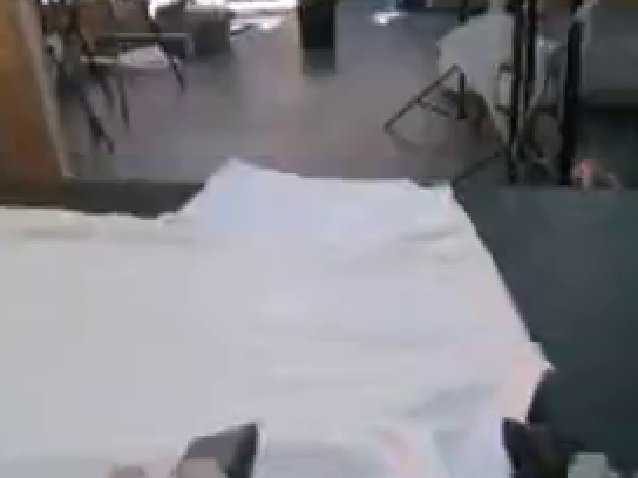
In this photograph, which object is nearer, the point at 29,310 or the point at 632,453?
the point at 632,453

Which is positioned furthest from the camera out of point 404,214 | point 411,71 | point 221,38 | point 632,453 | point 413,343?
point 221,38

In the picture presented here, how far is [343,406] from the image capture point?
0.341 meters

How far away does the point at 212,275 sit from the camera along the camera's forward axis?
0.469m

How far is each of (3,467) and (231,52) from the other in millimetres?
5333

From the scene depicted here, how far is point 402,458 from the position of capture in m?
0.305

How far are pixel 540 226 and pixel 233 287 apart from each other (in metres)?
0.207

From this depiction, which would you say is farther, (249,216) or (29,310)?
(249,216)

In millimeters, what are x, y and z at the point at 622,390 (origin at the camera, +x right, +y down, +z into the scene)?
(138, 68, 339)

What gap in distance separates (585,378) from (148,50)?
526.4 centimetres

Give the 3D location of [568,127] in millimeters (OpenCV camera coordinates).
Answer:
(735, -326, 2223)

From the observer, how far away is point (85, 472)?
1.028ft

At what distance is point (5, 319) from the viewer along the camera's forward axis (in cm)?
43.8

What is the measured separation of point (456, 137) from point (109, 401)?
314.2 centimetres

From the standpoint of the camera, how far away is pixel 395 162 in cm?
313.8

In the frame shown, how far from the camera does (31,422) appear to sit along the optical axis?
34.7cm

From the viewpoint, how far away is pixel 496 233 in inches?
19.52

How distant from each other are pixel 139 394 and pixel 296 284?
12.3cm

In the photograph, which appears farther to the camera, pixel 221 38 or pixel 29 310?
pixel 221 38

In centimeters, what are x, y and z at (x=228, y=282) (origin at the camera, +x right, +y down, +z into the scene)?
(-5.4, 2.6, 46.0)

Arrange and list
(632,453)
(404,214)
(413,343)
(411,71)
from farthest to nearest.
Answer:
(411,71) > (404,214) > (413,343) > (632,453)

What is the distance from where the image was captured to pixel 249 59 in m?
5.241

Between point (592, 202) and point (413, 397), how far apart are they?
257 millimetres
